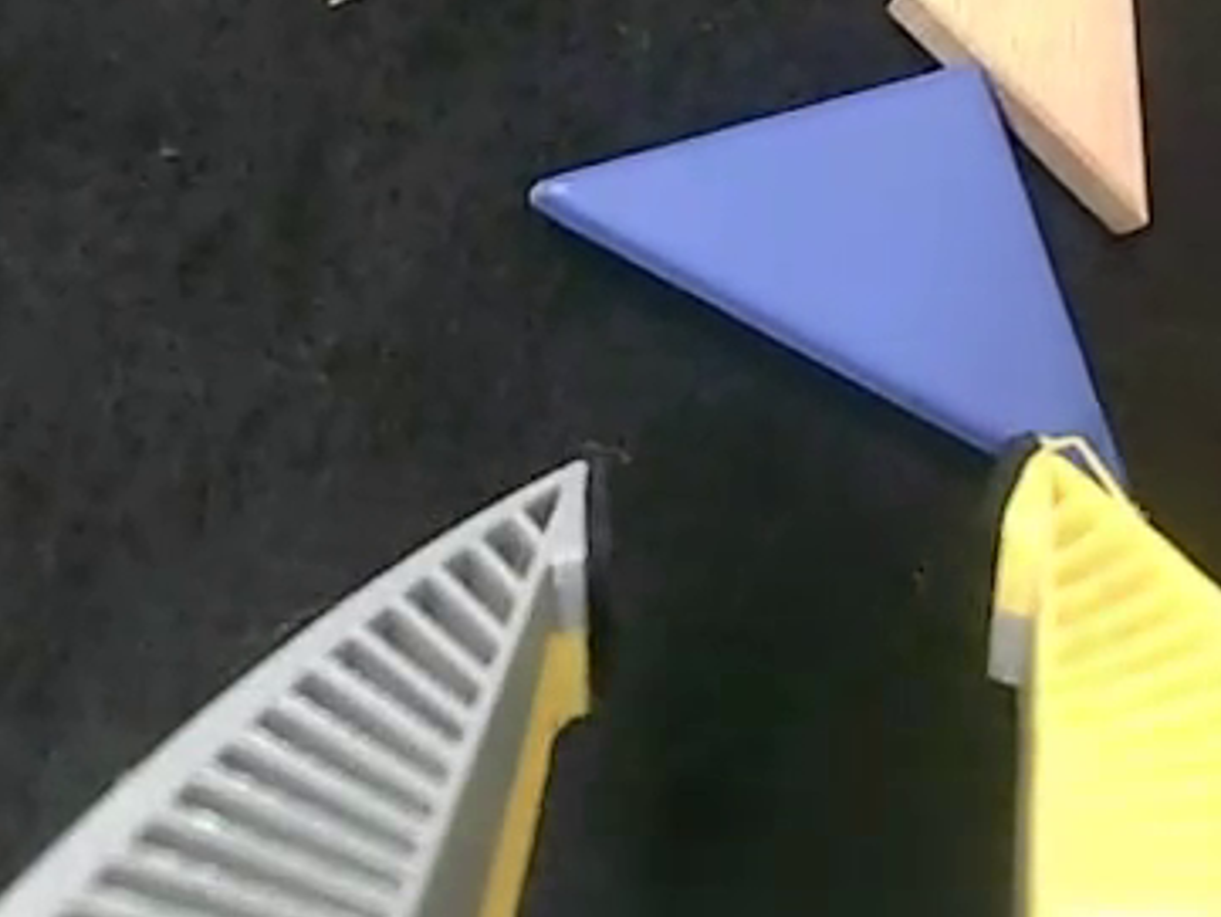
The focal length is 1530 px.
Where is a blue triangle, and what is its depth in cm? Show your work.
Location: (860, 225)
Endpoints: (812, 355), (965, 68)
Span in the image = sqrt((965 - 812)^2 + (355 - 68)^2) = 325 px
Real span ≈ 3.4 cm
Distance = focal length * real span / span in the image = 1530 * 3.4 / 325 = 16.0 cm
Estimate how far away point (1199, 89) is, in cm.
16.9
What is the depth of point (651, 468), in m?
0.153
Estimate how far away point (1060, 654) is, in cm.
10.8
